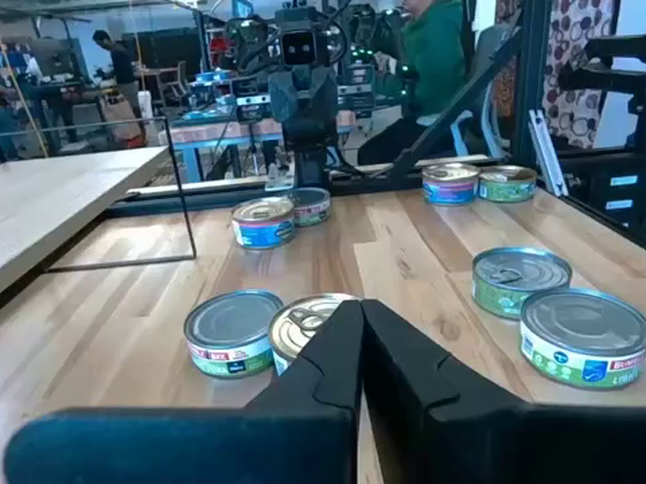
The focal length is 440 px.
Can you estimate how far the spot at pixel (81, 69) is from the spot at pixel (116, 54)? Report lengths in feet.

It's about 1.1 feet.

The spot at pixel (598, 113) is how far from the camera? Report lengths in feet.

About 6.8 feet from the camera.

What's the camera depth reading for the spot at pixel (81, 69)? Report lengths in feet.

It's about 11.8 feet away.

